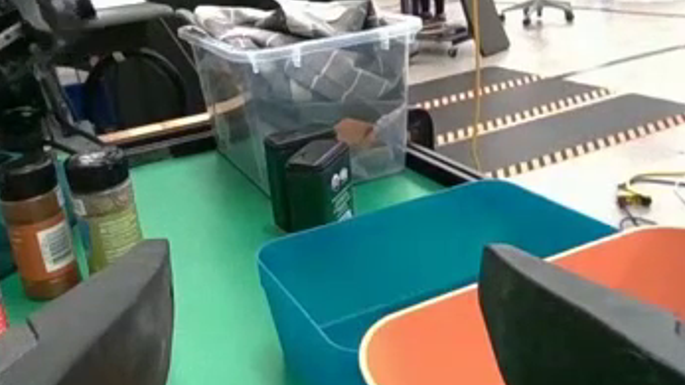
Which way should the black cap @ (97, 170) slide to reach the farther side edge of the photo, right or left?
Right.

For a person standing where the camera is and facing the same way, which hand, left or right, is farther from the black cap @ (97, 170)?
Right.

